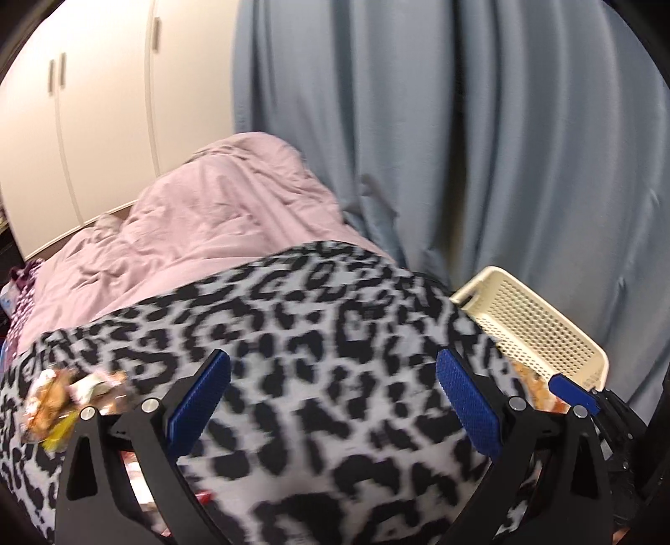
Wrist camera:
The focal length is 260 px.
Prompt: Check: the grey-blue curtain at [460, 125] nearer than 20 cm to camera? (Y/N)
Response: N

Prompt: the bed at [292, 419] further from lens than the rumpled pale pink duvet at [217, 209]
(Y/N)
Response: N

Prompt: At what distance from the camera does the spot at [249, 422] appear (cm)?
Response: Estimated at 17.1 cm.

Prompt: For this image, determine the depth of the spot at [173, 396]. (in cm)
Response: About 6.8 cm from the camera.

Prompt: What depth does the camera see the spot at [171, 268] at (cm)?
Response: It's about 44.2 cm away.

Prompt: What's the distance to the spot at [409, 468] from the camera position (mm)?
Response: Roughly 149 mm.

